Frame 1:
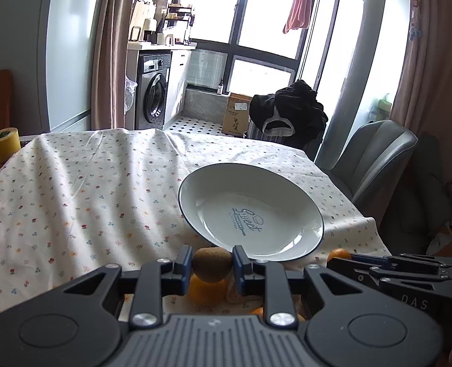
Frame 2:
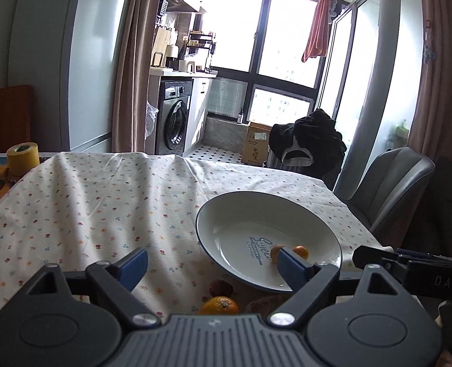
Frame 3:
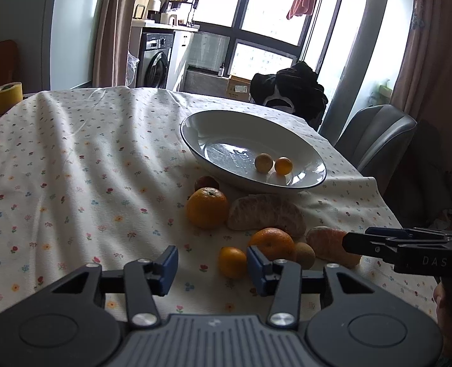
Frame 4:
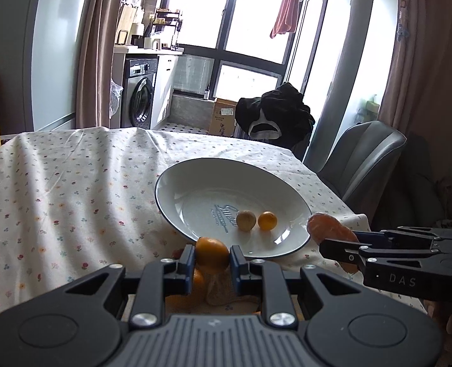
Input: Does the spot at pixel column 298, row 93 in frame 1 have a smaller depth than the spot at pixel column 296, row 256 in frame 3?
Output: Nope
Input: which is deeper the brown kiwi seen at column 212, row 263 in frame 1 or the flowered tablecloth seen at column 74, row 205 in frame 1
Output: flowered tablecloth
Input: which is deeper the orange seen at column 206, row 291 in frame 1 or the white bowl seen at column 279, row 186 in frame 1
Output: white bowl
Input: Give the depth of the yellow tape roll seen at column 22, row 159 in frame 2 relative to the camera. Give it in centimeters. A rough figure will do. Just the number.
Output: 35
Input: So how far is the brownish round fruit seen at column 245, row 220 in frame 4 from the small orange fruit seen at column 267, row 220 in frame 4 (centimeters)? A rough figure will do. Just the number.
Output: 3
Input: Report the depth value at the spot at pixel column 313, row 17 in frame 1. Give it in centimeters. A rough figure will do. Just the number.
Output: 200
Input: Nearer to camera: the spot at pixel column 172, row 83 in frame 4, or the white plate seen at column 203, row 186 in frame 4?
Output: white plate seen at column 203, row 186 in frame 4
